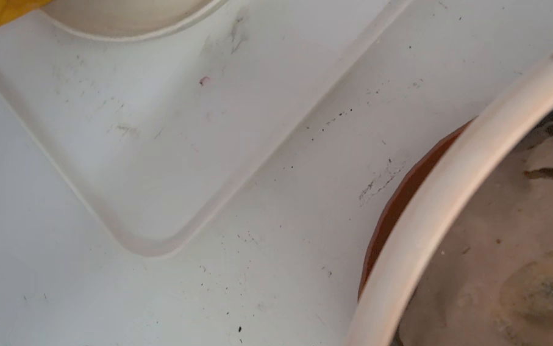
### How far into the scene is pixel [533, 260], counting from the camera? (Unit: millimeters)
About 105 mm from the camera.

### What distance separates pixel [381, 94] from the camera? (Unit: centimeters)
I'd say 20.9 cm.

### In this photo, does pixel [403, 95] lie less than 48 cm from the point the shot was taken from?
Yes.

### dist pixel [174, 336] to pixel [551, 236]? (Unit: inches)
The distance is about 7.8 in.

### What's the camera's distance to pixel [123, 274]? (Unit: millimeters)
Maybe 244 mm.

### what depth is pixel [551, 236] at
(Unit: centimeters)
About 10.4 cm from the camera.

